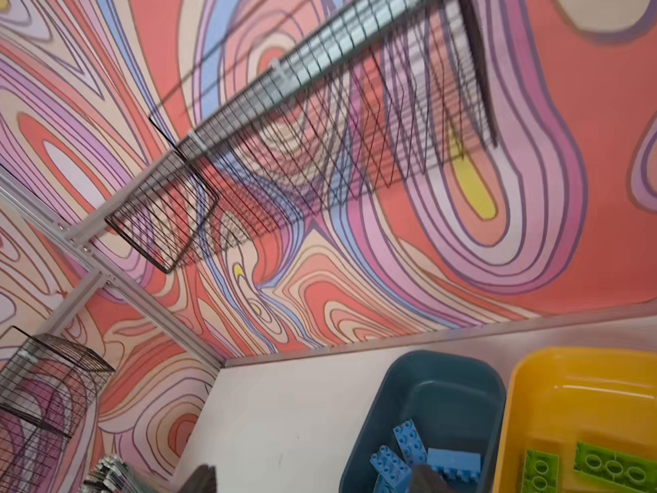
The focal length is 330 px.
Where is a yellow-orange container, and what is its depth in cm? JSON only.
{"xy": [631, 401], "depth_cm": 37.5}
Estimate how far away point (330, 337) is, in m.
0.735
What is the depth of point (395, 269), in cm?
55.2
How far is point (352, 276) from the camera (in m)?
0.594
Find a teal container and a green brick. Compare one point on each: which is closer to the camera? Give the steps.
Teal container: pixel (444, 391), depth ≈ 50.9 cm
Green brick: pixel (617, 470), depth ≈ 33.8 cm
Compare the depths: 33.8 < 50.9
Closer to the camera: green brick
